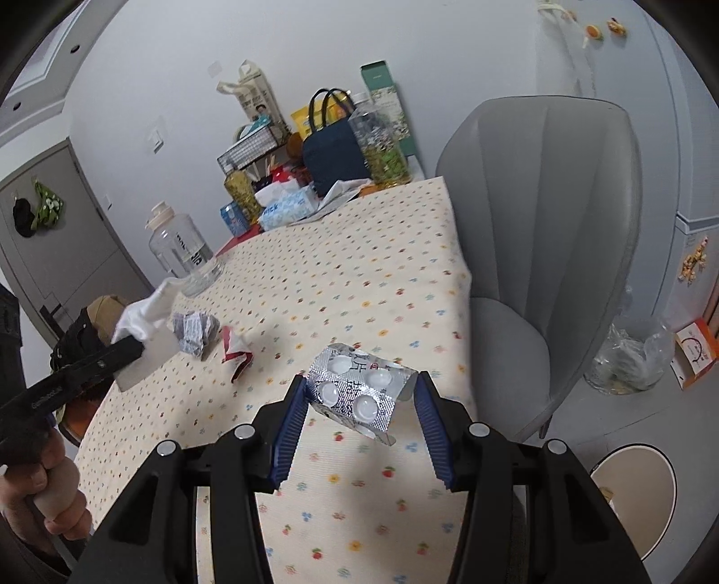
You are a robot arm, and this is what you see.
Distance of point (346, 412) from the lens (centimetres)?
~10.7 centimetres
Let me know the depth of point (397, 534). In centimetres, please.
~11.6 centimetres
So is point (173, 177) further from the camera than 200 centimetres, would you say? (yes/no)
no
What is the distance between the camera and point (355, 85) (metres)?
~0.723 metres
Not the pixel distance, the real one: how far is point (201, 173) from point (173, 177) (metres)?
~0.195 metres
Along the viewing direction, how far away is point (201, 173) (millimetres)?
~1004 millimetres
